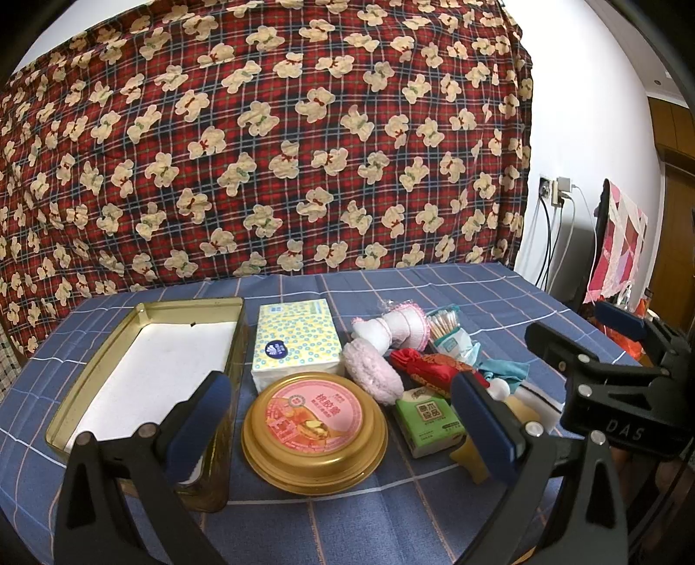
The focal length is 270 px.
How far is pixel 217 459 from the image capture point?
0.524 feet

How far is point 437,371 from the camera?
0.754ft

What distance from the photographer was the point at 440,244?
63.6cm

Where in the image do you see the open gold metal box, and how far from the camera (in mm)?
(147,370), 272 mm

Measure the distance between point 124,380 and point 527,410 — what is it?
0.448 meters

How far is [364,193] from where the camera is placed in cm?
53.6

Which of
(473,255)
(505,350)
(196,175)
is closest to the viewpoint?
(505,350)

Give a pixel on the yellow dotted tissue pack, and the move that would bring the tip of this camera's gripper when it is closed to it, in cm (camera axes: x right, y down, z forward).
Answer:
(296,339), offset (-4.6, 1.0, 14.4)

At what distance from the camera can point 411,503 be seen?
0.522 feet

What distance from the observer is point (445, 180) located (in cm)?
55.8

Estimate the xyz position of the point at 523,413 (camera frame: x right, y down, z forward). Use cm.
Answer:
(15.7, 9.9, 17.1)

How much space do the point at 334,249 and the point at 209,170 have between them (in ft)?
1.038

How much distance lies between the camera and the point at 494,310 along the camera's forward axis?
446 millimetres

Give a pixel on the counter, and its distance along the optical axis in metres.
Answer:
[434,283], 0.556 metres

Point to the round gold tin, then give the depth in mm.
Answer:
(313, 430), 176 mm

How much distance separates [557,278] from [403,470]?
88.5 cm

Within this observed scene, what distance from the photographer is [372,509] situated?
15.7cm

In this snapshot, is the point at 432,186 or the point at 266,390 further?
the point at 432,186

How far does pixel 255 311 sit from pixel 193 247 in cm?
20.6

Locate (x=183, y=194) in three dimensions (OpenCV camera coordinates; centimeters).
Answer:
(-30.1, -19.8, 41.8)

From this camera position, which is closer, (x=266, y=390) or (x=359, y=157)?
(x=266, y=390)
